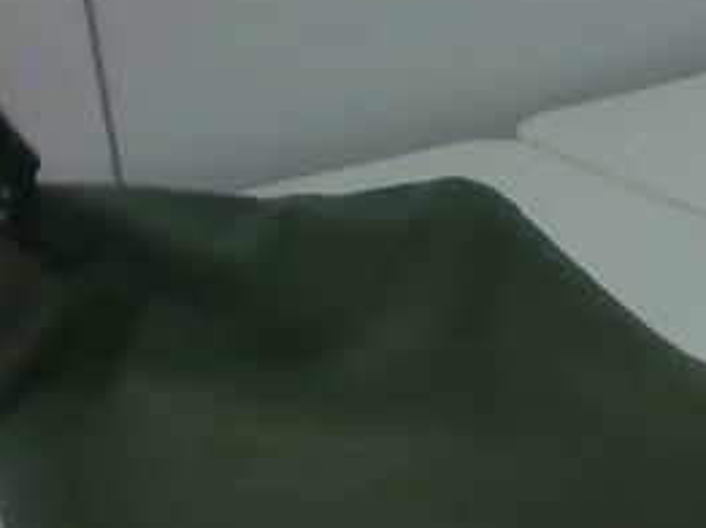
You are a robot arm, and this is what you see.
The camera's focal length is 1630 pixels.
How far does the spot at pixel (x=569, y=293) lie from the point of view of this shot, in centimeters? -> The depth is 56.2 centimeters.
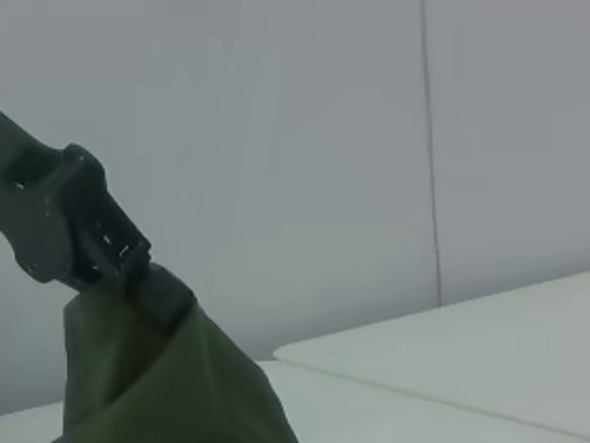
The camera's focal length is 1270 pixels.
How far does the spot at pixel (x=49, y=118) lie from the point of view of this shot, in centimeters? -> The depth is 82.6 centimeters.
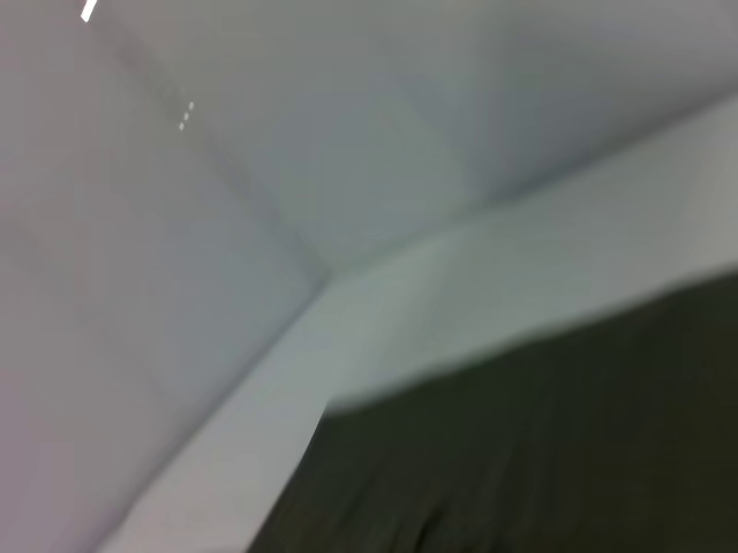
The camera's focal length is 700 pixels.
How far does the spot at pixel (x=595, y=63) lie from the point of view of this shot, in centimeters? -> The depth is 87.8 centimeters.
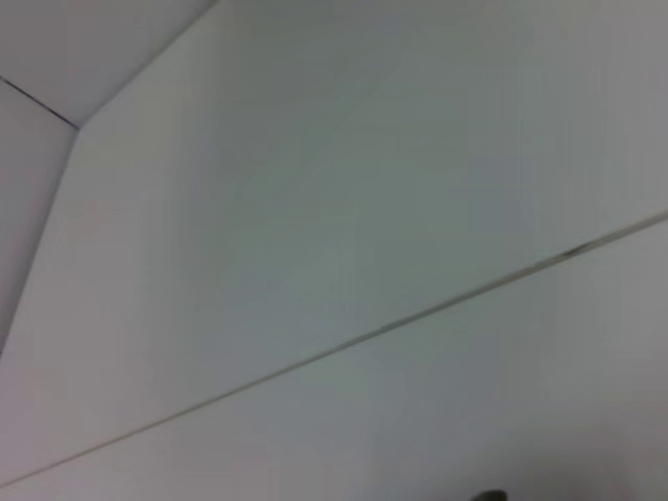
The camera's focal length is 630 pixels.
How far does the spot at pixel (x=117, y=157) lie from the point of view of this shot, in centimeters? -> The depth is 82.9 centimeters.
